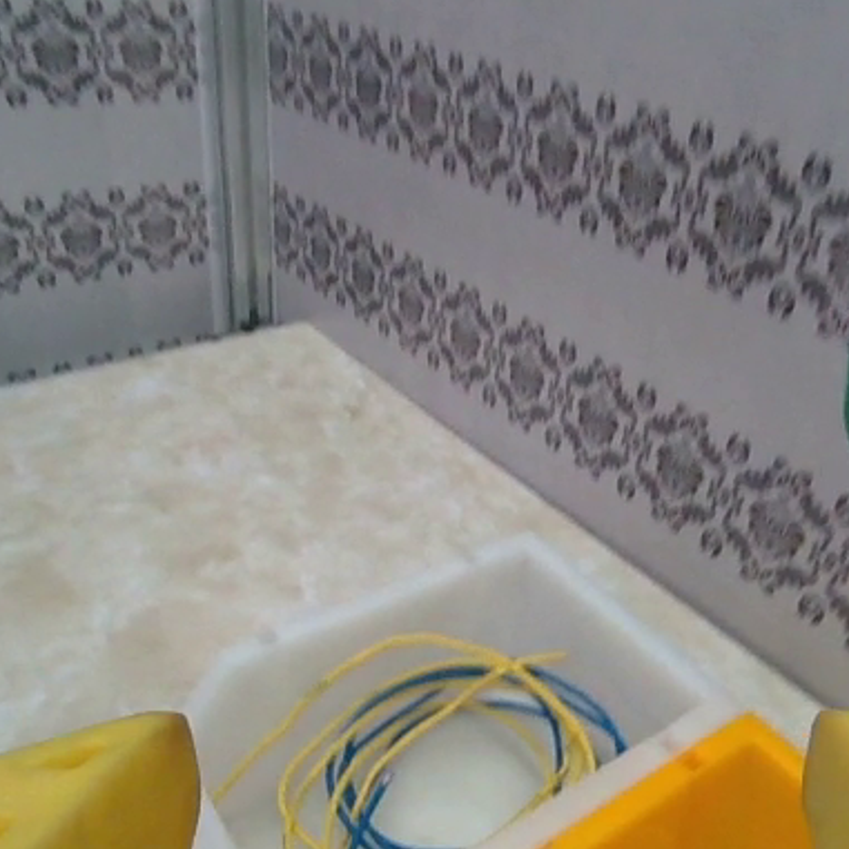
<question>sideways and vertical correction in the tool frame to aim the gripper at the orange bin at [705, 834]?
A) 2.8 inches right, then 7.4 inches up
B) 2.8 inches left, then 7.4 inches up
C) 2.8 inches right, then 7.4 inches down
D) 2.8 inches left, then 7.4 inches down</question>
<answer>C) 2.8 inches right, then 7.4 inches down</answer>
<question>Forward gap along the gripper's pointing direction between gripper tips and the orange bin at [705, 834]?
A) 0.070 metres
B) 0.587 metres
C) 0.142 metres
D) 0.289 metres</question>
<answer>C) 0.142 metres</answer>
